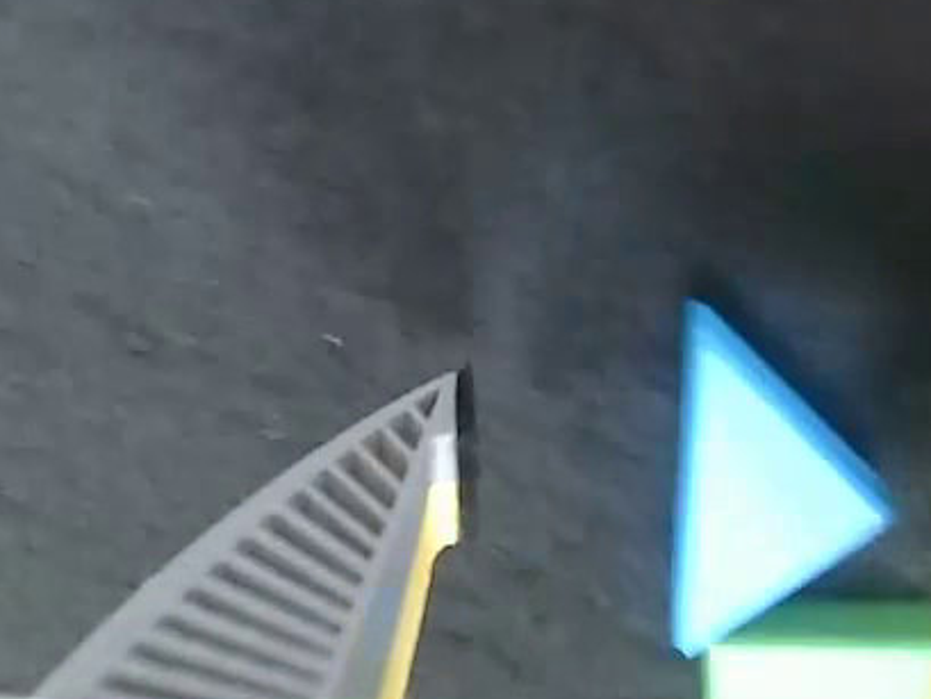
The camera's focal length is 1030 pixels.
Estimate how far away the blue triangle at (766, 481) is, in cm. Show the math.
True span ≈ 2.4 cm
Edge pixels: (680, 477), (882, 487)
Apparent span = √((882 - 680)² + (487 - 477)²) = 202 px
Depth = focal length · true span / apparent span = 1030 · 2.4 / 202 = 12.2 cm
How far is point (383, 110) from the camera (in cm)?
11.1
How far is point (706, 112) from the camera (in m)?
0.111
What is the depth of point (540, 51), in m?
0.109
